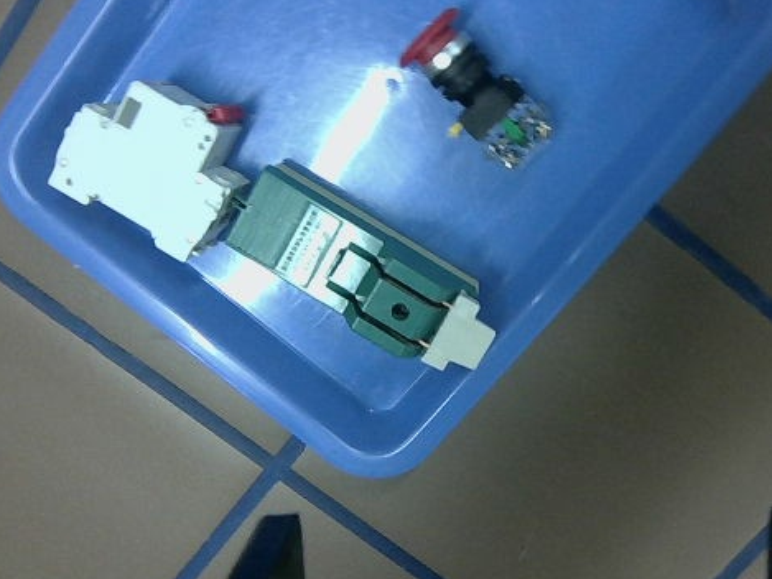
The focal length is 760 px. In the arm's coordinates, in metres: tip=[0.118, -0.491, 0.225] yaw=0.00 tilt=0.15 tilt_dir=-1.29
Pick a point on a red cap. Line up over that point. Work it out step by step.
Red cap: at (438, 35)
Spot straight below the gripper: (475, 254)
Offset right in the picture ≈ -0.016 m
Offset up in the picture ≈ 0.106 m
Picture right, in the arm's axes = (cos(yaw), sin(yaw)) = (cos(0.00), sin(0.00)) = (1.000, 0.000)
Picture up, in the arm's axes = (-sin(yaw), cos(yaw)) = (0.000, 1.000)
Move = offset right · picture right + offset up · picture up = -0.016 · (1.000, 0.000) + 0.106 · (0.000, 1.000) = (-0.016, 0.106) m
New position = tip + move = (0.118, -0.491) + (-0.016, 0.106) = (0.102, -0.385) m
Length of the move = √((-0.016)² + 0.106²) = 0.107 m
Lined up before the move (within 0.02 m)? 0.107 ≥ 0.02, so no
